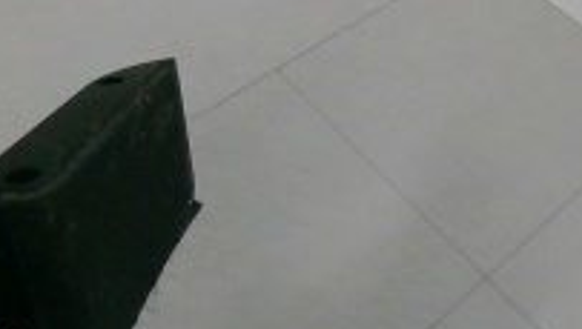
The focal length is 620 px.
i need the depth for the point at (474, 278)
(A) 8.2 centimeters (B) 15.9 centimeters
(B) 15.9 centimeters
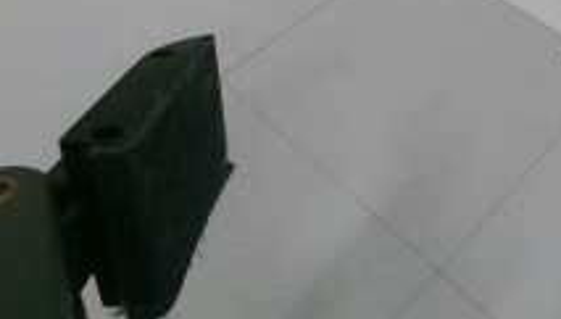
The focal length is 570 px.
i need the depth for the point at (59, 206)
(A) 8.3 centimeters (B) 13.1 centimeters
(A) 8.3 centimeters
